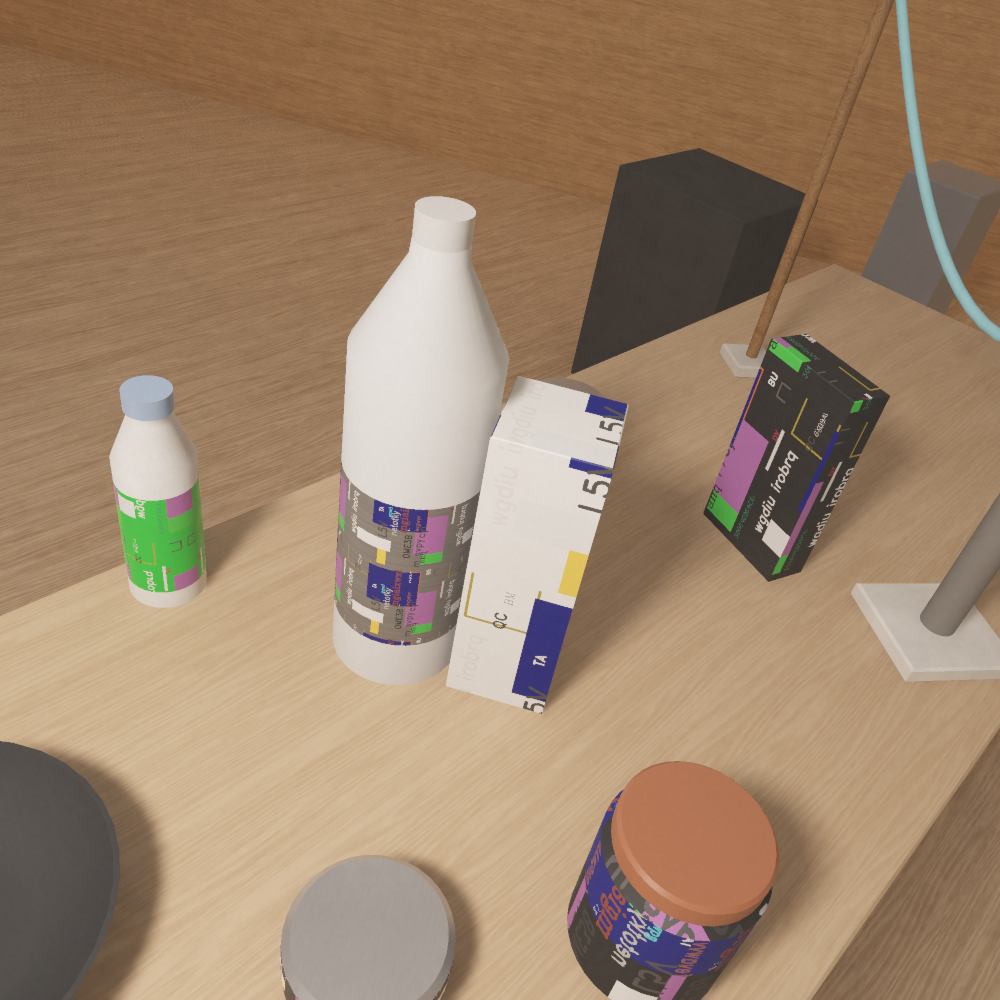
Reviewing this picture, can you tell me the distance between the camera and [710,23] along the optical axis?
2915mm

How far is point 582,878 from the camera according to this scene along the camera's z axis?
463 millimetres

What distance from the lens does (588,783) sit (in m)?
0.561

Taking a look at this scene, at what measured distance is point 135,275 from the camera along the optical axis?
240.5cm

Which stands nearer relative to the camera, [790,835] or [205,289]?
[790,835]

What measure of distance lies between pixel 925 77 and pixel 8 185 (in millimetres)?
2867

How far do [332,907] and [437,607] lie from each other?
18.4 cm

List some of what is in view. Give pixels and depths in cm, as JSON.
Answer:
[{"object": "jar", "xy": [671, 884], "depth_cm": 39.9}]

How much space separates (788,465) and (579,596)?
0.626ft

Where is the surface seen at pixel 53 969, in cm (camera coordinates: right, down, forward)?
(-21.0, 22.1, 42.0)

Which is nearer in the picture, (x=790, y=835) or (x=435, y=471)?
(x=435, y=471)

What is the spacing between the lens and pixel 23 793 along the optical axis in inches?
18.75

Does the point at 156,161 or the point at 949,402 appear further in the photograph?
the point at 156,161

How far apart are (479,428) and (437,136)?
322.4 centimetres

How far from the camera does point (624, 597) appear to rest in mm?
695

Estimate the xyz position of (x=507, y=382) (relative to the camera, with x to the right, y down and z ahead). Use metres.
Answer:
(0.019, -0.300, 2.274)

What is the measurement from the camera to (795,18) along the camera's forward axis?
2837 millimetres

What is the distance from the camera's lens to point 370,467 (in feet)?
1.607
